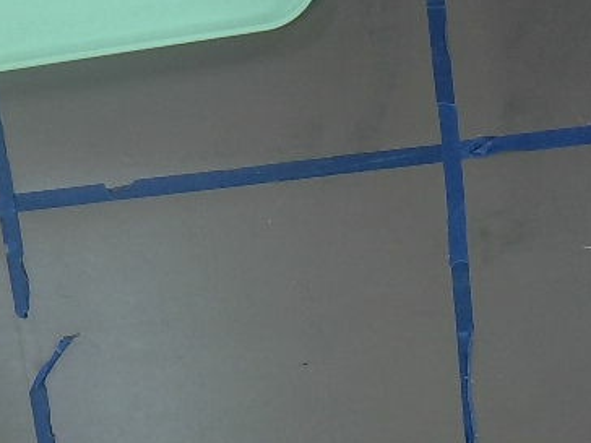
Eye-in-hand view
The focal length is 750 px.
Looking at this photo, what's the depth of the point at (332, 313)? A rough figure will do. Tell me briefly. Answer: I'd say 17 inches.
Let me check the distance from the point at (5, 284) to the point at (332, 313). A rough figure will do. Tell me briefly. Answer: Roughly 7 inches.
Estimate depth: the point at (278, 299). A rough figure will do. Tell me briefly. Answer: The camera is 17 inches from the point at (278, 299).
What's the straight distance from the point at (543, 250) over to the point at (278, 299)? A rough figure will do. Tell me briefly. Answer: ~6 inches
